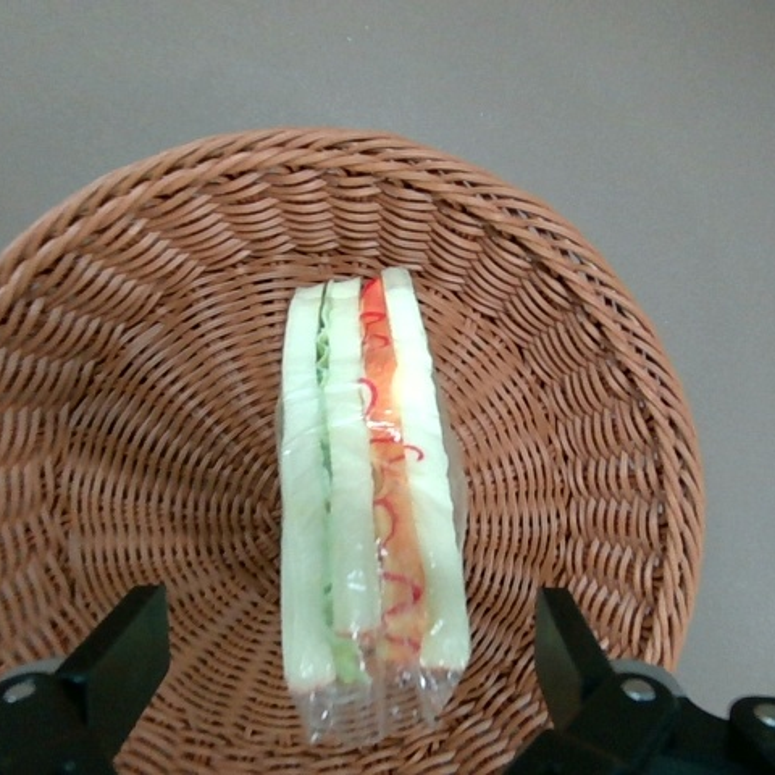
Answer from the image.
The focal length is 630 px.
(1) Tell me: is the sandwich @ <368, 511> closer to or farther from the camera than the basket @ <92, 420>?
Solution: Closer.
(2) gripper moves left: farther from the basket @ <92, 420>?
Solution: No.
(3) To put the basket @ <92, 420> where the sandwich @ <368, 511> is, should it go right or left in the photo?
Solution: Right.
